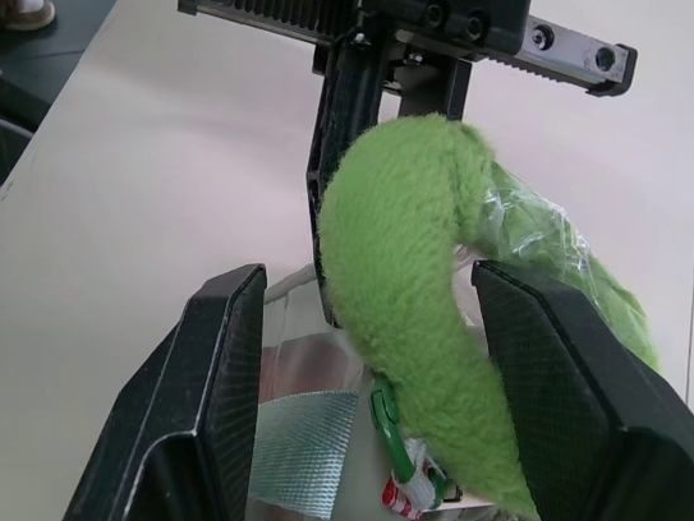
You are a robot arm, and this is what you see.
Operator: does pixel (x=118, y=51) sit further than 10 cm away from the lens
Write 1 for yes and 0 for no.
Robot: 1
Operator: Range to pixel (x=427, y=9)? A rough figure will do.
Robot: Pixel (x=427, y=9) sits about 11 cm away.
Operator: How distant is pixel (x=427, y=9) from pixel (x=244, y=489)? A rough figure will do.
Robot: About 10 cm.
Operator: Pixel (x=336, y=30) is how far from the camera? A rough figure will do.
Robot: I'd say 14 cm.
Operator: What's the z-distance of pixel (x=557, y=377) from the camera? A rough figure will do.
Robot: It's about 7 cm away.
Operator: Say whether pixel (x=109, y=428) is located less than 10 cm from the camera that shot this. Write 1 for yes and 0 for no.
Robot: 1
